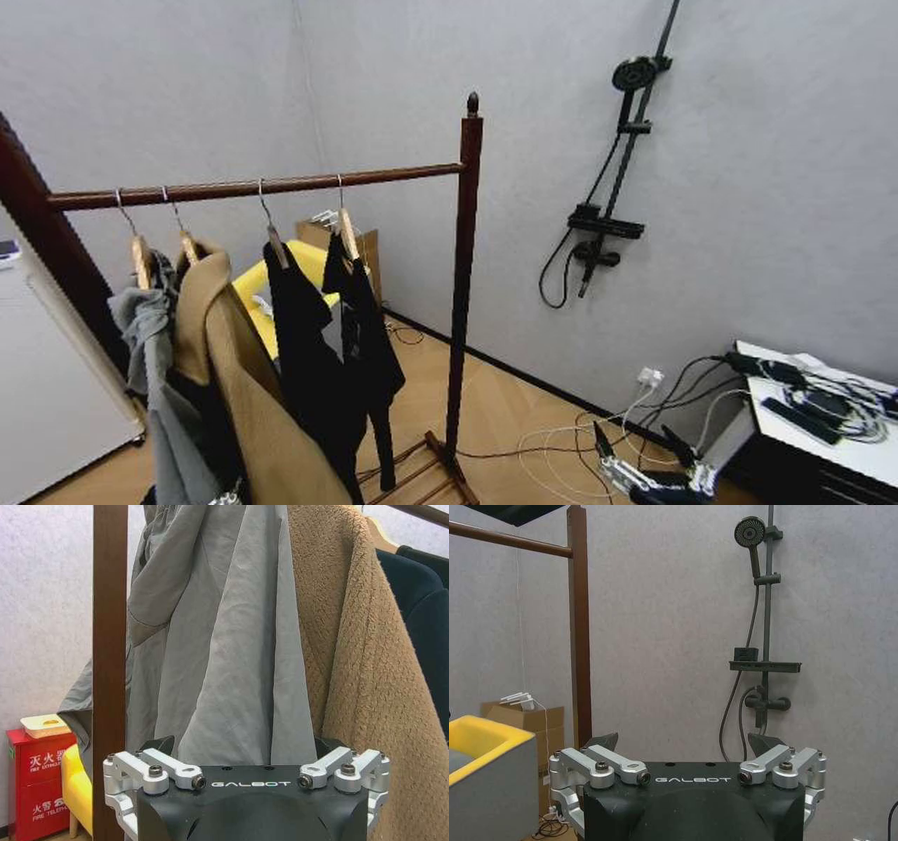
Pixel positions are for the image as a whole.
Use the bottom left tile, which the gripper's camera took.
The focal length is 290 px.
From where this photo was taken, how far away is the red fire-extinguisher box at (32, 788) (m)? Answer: 1.459 m
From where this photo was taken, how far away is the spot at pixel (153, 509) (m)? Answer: 0.300 m
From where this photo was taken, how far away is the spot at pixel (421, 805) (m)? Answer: 0.178 m
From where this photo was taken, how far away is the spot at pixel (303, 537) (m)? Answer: 0.228 m
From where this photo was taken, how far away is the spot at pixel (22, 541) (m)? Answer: 1.481 m
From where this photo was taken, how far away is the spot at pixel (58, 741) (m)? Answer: 1.514 m
